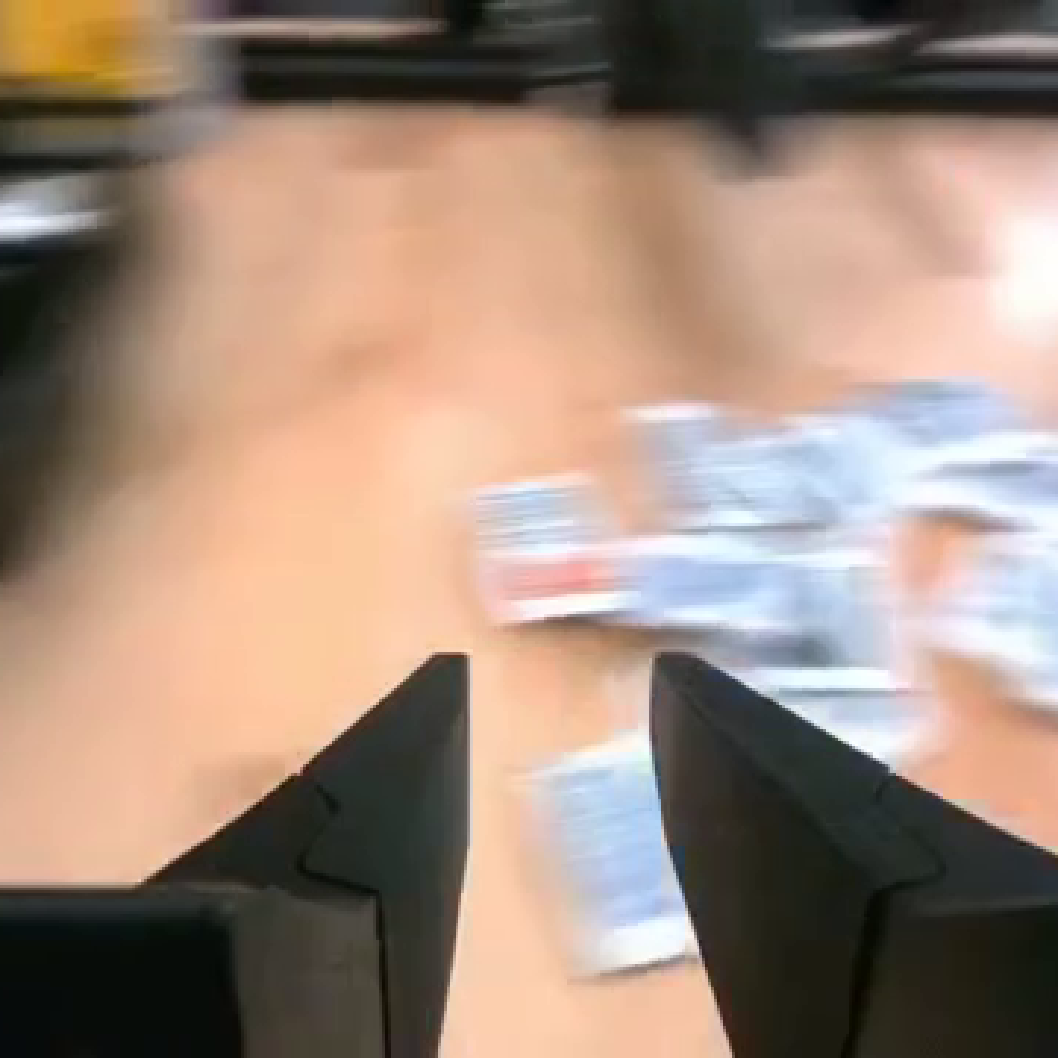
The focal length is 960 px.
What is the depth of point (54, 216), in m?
0.373
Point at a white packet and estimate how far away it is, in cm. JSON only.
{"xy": [595, 792], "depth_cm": 21.0}
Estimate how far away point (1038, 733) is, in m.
0.227
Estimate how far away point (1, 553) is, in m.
0.252
